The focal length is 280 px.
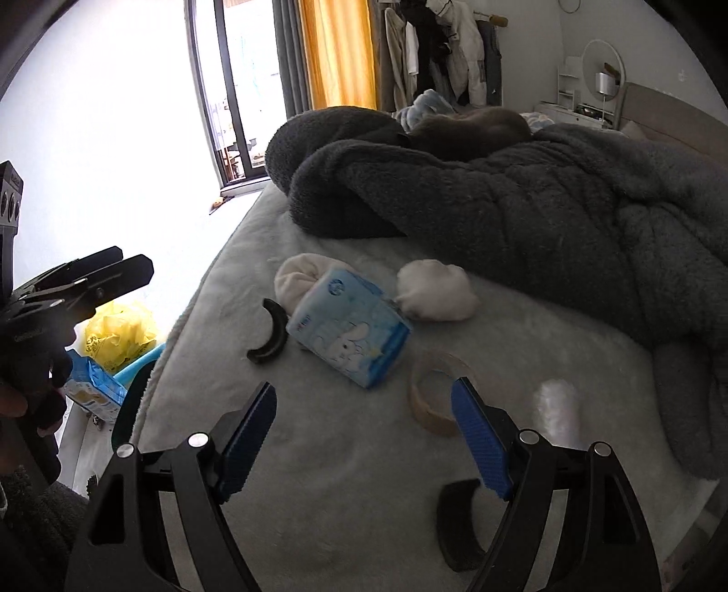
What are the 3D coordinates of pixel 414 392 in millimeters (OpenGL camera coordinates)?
(31, -52, -161)

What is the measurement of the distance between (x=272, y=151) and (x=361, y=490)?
453 mm

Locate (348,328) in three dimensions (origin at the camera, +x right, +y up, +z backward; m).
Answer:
(-0.010, -0.014, -0.191)

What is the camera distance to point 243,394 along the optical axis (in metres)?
0.184

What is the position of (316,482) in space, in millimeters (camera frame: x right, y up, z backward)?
(-27, -102, -137)

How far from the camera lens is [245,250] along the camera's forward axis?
1.179 feet

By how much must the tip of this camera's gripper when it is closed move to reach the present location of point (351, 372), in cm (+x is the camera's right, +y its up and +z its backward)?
(-0.9, -0.7, -5.5)

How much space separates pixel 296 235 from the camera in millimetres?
378

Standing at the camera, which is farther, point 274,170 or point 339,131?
point 274,170

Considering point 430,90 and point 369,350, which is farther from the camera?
point 430,90

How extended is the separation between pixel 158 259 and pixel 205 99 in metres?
1.421

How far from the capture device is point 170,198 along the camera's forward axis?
133.6 cm

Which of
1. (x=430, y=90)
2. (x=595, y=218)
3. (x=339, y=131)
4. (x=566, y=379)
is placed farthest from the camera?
(x=430, y=90)

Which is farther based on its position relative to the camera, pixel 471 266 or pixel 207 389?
pixel 471 266

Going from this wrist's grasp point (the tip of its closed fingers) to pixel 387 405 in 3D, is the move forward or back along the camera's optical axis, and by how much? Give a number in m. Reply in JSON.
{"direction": "forward", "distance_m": 0.047}

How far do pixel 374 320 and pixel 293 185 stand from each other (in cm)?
23.4

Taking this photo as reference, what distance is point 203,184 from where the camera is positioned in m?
1.739

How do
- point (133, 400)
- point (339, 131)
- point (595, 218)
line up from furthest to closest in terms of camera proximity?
point (133, 400) > point (339, 131) > point (595, 218)

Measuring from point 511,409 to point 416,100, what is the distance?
68.6 centimetres

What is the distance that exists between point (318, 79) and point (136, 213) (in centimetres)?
137.5

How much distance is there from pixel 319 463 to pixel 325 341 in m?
0.080

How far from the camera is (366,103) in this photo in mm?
1531

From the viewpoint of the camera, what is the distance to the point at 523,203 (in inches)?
9.73

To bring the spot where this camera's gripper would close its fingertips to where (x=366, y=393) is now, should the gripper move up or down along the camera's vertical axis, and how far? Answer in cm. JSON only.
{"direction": "down", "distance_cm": 2.3}

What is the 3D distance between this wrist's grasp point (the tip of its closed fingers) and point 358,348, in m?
0.060

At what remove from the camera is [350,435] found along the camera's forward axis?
6.36 inches

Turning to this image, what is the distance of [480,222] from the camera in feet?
0.842
